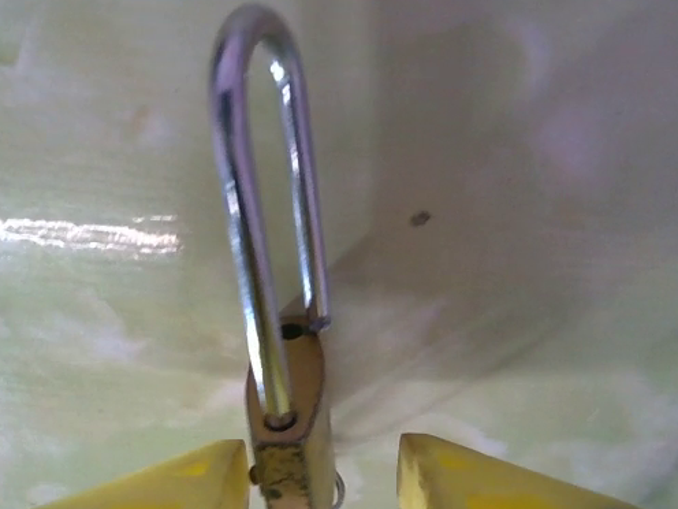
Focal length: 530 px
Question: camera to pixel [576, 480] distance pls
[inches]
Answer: I'd say 4.8 inches.

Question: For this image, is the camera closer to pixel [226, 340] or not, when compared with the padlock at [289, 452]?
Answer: no

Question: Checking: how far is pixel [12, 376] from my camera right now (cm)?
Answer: 10.6 centimetres or so.

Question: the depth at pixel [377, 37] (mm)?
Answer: Roughly 76 millimetres from the viewpoint.

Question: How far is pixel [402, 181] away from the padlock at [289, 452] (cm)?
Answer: That's roughly 4.6 centimetres.

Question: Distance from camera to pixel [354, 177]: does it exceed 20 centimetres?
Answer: no

